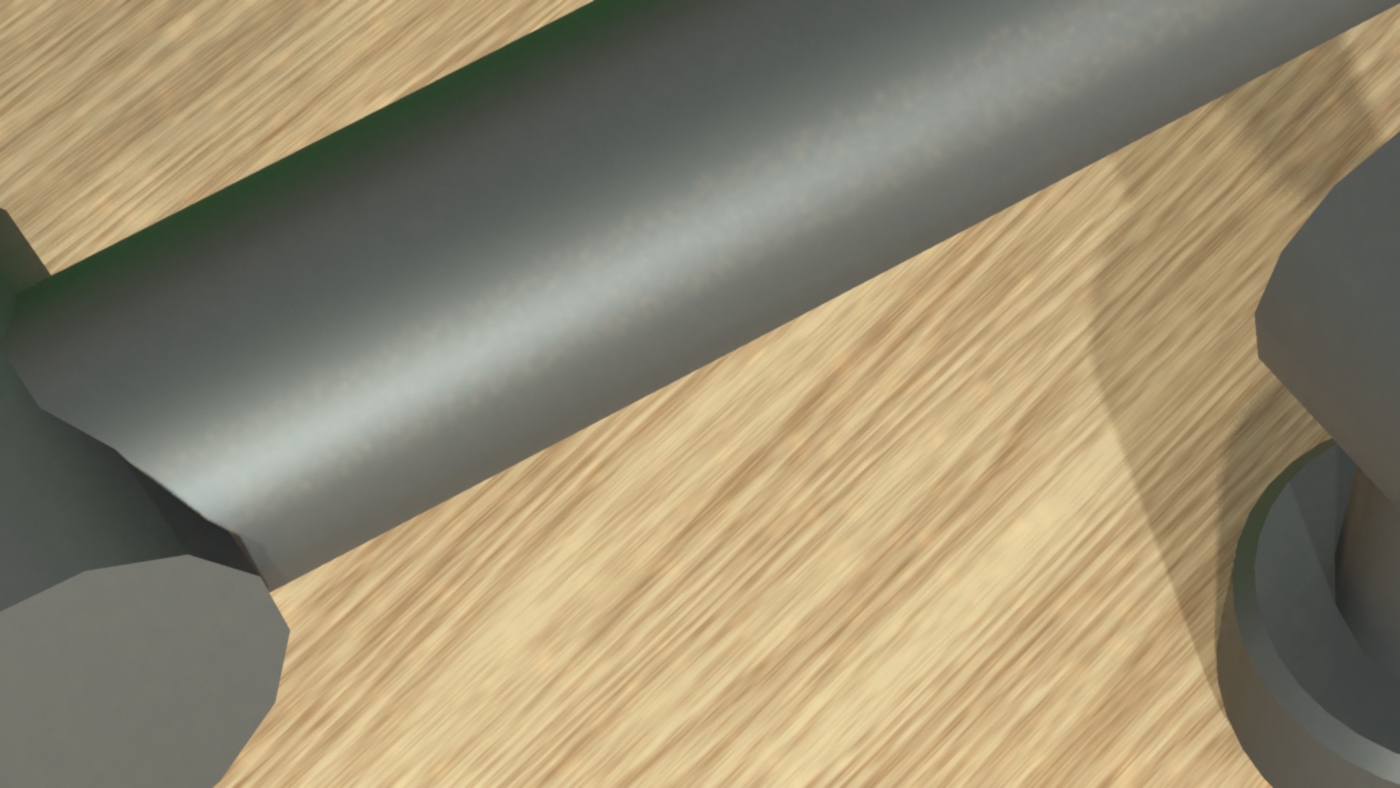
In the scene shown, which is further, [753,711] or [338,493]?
[753,711]

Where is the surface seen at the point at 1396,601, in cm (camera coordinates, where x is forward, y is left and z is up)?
(74.2, -13.5, -4.0)

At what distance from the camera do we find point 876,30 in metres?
0.539

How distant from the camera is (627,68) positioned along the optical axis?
21.21 inches

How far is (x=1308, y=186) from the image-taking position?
2.895ft

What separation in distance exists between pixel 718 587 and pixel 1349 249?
6.82 inches

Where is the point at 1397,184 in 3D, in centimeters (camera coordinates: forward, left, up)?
(70.0, -12.8, 3.8)

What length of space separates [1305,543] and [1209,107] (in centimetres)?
15.4

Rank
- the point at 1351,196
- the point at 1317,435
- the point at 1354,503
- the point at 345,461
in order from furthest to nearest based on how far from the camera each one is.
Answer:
the point at 1317,435
the point at 1354,503
the point at 1351,196
the point at 345,461

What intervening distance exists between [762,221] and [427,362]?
0.051m

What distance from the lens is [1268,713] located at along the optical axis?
76.5 centimetres

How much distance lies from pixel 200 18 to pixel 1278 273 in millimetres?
308

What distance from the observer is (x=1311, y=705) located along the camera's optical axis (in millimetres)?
754

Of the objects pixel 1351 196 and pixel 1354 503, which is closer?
pixel 1351 196

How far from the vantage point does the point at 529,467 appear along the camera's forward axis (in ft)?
2.723

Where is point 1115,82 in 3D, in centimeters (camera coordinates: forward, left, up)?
(55.0, -6.0, 4.5)

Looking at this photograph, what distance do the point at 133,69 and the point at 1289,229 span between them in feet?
0.893

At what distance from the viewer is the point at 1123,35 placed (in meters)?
0.545

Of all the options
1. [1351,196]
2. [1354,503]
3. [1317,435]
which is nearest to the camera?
[1351,196]

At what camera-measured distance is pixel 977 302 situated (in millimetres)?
860

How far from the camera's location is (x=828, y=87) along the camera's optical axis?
0.537 meters

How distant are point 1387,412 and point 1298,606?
80 millimetres

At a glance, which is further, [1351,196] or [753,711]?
[753,711]
